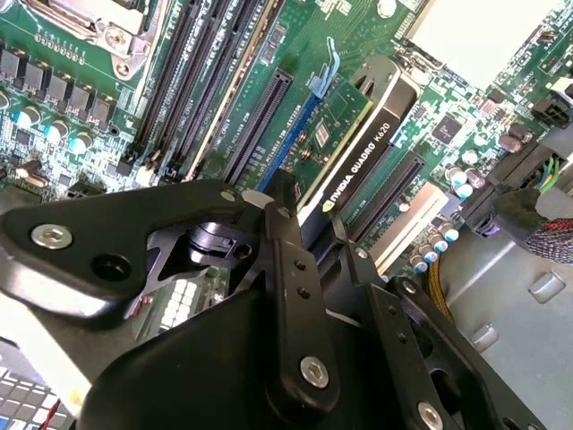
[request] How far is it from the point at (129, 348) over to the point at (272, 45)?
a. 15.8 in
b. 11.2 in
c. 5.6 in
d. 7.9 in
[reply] c
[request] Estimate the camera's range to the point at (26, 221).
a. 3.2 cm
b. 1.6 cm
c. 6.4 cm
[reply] c
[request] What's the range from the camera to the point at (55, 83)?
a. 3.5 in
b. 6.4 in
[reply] b
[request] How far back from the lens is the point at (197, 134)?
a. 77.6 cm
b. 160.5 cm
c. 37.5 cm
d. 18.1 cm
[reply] d
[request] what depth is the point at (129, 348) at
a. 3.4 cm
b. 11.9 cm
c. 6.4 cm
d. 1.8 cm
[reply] c
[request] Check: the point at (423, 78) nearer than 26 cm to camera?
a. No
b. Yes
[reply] b
